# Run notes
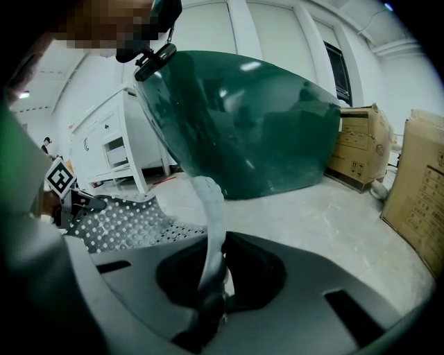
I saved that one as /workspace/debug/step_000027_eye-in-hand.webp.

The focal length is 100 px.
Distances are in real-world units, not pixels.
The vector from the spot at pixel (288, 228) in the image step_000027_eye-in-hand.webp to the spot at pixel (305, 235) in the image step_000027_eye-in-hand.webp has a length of 0.06 metres.
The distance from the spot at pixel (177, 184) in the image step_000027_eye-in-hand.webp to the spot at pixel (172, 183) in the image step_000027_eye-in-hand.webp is 0.05 metres.
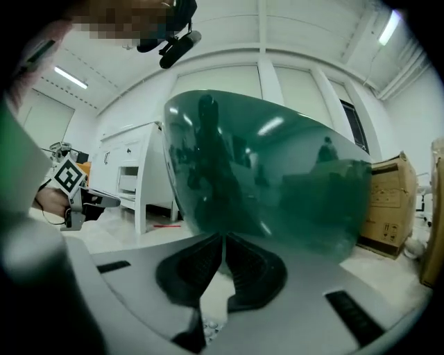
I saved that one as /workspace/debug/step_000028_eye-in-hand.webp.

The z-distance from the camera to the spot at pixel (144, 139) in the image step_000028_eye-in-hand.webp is 0.59 metres.
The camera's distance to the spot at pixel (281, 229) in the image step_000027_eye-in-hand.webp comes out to 0.32 metres.
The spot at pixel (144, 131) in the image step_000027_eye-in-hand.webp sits 0.70 metres from the camera.
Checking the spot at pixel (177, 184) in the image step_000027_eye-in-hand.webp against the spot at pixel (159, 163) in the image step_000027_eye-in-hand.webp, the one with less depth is the spot at pixel (177, 184) in the image step_000027_eye-in-hand.webp.
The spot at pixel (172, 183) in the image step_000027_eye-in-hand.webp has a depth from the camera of 0.79 metres.
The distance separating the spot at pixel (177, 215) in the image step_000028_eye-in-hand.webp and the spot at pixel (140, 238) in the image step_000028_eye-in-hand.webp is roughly 0.48 metres.
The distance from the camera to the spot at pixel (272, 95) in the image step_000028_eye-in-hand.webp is 1.17 metres.
